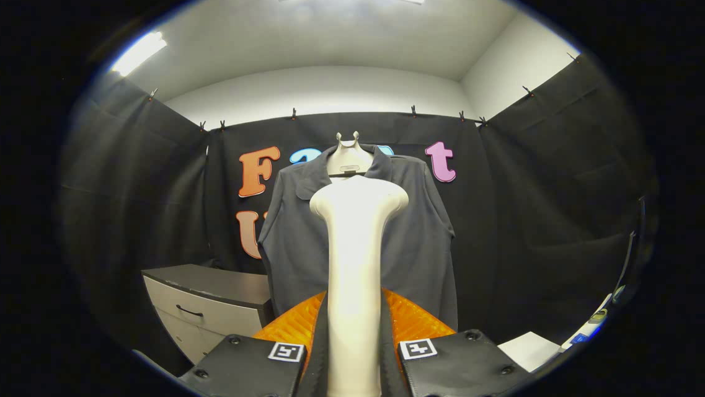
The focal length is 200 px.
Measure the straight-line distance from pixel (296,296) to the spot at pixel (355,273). Roughly 37.7cm.
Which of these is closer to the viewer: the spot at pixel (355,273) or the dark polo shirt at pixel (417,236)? The spot at pixel (355,273).
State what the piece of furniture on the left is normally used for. It is normally used for storing things inside its drawers.
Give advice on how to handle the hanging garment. Grip the fabric gently and avoid tugging, so it doesn't stretch or fall from its support.
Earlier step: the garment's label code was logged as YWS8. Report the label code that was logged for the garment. YWS8
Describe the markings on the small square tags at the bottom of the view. They carry black-and-white blocky patterns that look like fiducial markers.
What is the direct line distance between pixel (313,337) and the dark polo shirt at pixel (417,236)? Roughly 40.6cm.
